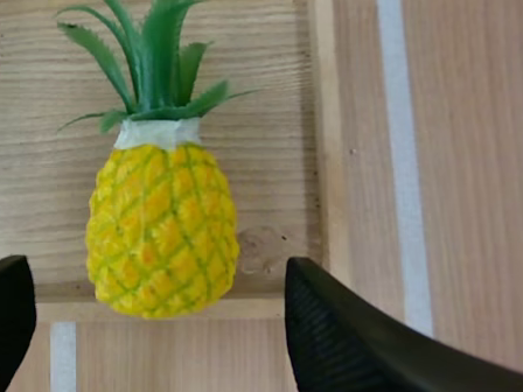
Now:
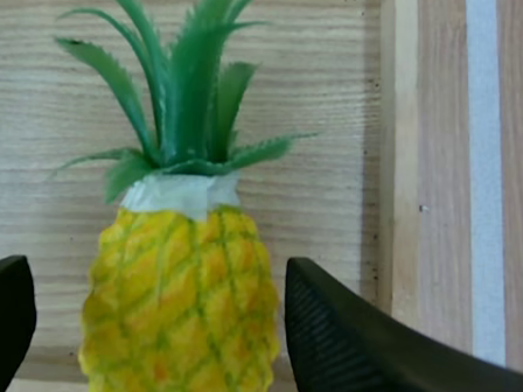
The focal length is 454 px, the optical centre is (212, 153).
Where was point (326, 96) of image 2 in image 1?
[269, 67]
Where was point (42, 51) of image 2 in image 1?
[40, 47]
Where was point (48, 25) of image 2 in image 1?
[43, 26]
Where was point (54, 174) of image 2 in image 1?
[55, 144]
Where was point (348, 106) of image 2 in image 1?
[286, 74]
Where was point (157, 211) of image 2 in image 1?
[138, 146]
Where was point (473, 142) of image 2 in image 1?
[388, 97]
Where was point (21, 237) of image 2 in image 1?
[32, 196]
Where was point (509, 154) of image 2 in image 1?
[417, 104]
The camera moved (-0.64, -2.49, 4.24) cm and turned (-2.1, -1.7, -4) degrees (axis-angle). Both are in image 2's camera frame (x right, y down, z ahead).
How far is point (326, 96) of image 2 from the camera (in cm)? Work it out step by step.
In image 1: (269, 67)
Lens distortion: small
Without the rotation = (269, 67) rotated by (2.1, 1.7, 4) degrees = (290, 54)
Shift in y = 54 - 96 = -42 px
Pixels from centre = 54 - 153 = -99 px
Depth = (focal length * move down - pixels from centre * move ahead) / shift = (454 * (-2.49) - (-99) * 4.24) / (-42) = (-1130.46 - (-419.76)) / (-42) = -710.7 / (-42) = 16.9 cm
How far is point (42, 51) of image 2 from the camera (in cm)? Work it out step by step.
In image 1: (40, 47)
Lens distortion: small
Without the rotation = (40, 47) rotated by (2.1, 1.7, 4) degrees = (62, 19)
Shift in y = 19 - 51 = -32 px
Pixels from centre = 19 - 153 = -134 px
Depth = (focal length * move down - pixels from centre * move ahead) / shift = (454 * (-2.49) - (-134) * 4.24) / (-32) = (-1130.46 - (-568.16)) / (-32) = -562.3 / (-32) = 17.6 cm
